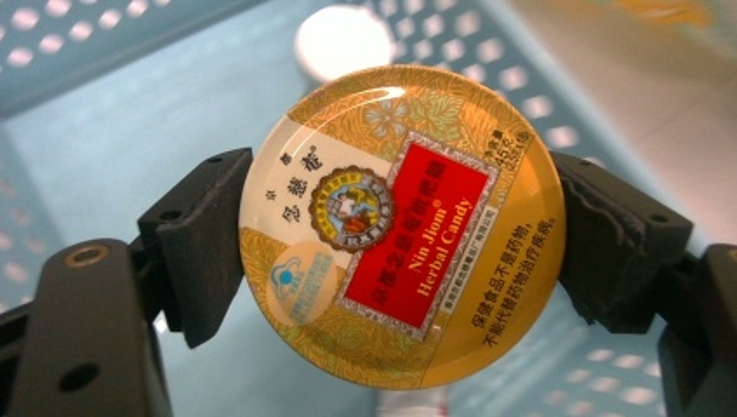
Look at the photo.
Question: Could you tell me the width of the small round yellow tin located at (402, 214)? Round it.
Answer: 6 centimeters.

